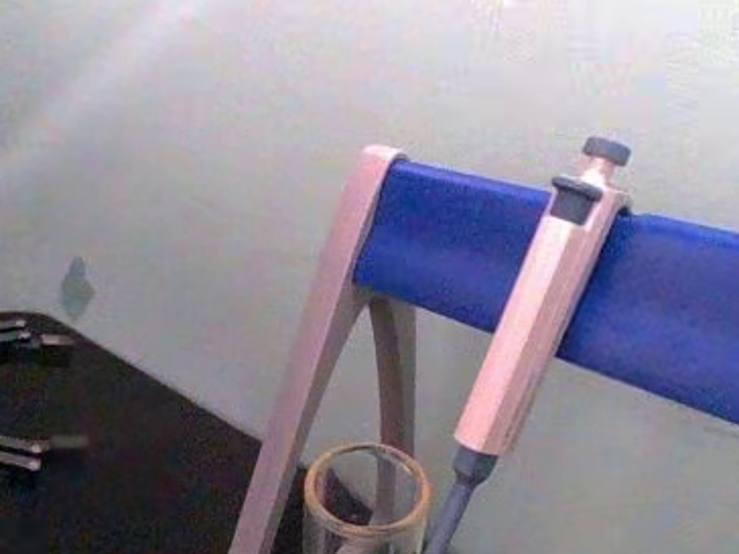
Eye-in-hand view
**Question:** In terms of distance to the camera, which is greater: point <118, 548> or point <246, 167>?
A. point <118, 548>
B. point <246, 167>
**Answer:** B

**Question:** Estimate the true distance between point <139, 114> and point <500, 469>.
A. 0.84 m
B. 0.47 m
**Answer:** B

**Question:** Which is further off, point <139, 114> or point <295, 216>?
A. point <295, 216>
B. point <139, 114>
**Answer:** B

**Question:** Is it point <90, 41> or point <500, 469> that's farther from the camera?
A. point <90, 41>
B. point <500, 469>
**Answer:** A

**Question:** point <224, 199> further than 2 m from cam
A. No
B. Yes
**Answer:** A

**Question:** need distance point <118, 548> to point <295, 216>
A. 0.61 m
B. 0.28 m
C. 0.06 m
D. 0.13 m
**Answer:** B

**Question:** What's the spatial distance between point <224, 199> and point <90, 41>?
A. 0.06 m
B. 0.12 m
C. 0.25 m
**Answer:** C

